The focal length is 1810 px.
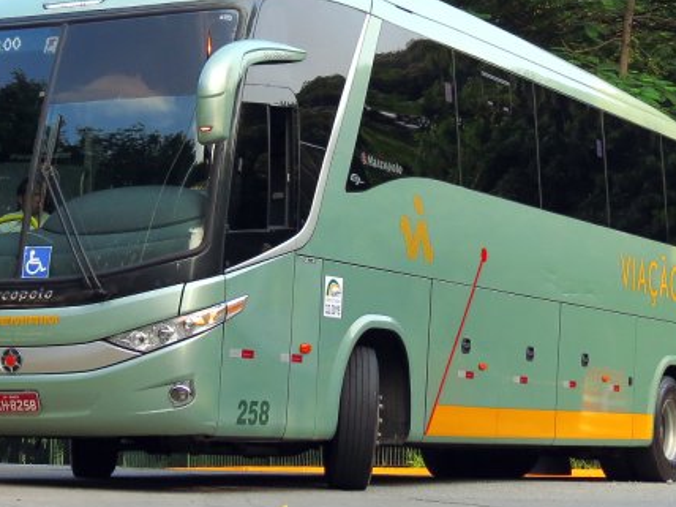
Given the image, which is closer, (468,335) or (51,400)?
(51,400)

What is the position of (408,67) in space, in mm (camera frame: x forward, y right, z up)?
(13303, 516, 1369)

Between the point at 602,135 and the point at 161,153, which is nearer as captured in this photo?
the point at 161,153

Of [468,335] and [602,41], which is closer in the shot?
[468,335]

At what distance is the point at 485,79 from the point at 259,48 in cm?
378

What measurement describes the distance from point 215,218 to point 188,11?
1.47m

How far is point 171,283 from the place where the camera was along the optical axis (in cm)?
1120

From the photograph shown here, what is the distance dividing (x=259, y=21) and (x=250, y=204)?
3.96 feet

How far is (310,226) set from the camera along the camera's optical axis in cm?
1196

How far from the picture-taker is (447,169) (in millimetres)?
13815

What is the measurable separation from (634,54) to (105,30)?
52.8ft

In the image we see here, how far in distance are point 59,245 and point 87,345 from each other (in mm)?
674

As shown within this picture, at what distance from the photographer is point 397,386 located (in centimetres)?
1319

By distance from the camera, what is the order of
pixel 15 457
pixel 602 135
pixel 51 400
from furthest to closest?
pixel 15 457
pixel 602 135
pixel 51 400

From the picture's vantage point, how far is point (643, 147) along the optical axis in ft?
59.2

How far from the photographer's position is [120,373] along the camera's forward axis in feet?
36.8

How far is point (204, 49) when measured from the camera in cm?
1166

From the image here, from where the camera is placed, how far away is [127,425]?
443 inches

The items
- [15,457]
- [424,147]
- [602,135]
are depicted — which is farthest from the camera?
[15,457]

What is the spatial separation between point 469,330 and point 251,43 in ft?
12.4

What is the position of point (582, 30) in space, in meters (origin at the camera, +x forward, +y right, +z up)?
(26.54, 3.57, 3.26)

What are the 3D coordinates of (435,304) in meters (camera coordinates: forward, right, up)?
(13.57, 0.73, -0.38)

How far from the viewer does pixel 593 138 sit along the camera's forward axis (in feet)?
55.1
